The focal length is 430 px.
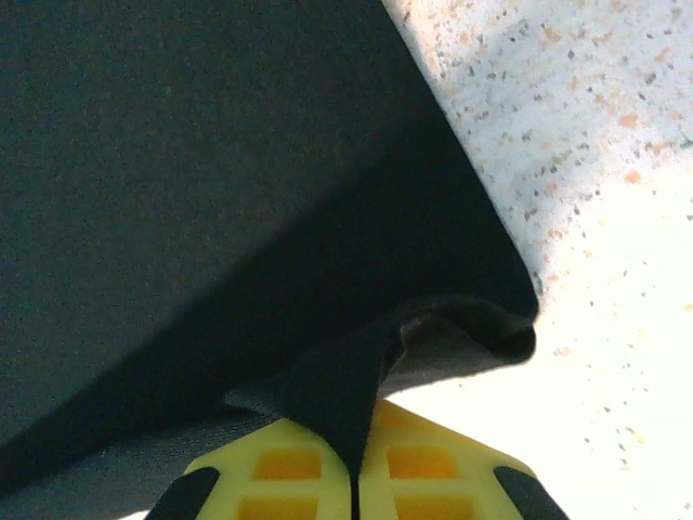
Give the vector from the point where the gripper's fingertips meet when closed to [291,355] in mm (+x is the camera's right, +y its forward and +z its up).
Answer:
(-26, 96, -6)

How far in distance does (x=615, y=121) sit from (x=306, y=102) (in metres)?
0.110

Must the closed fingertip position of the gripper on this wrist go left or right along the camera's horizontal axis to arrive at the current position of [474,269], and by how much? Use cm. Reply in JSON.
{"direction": "right", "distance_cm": 4.4}

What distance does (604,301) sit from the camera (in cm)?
13.7

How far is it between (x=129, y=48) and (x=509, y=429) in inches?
9.50

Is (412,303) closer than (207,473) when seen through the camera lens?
No

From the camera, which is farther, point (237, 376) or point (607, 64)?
point (237, 376)

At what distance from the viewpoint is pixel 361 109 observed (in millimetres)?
163

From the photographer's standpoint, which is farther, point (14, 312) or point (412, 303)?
point (14, 312)

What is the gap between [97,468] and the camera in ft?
0.769

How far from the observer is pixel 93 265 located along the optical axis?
23.1cm

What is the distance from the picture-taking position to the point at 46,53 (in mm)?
226

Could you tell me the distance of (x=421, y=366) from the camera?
16.0 cm

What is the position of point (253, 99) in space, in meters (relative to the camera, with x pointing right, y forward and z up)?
(-0.041, 0.182, 0.071)

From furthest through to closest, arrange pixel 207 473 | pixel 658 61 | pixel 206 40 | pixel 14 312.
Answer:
1. pixel 14 312
2. pixel 206 40
3. pixel 658 61
4. pixel 207 473

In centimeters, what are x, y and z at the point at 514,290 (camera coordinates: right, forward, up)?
(5.8, 14.8, -0.9)

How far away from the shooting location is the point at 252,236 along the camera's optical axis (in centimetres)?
19.1

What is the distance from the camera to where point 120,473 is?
225 millimetres

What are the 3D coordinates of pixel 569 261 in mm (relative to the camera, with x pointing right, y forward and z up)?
(73, 140, 1)

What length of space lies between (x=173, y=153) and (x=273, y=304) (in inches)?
3.48

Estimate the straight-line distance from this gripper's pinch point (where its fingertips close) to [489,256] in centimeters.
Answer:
8.4

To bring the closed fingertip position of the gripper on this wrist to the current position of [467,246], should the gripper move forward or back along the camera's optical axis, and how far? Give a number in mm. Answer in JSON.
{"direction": "forward", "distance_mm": 60}

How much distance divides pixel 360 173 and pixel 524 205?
6.2 cm

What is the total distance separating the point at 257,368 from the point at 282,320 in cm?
2.8

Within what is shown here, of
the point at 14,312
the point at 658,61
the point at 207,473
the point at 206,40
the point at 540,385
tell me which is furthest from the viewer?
the point at 14,312

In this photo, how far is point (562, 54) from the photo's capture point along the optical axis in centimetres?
13.2

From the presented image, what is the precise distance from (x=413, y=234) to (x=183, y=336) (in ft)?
0.419
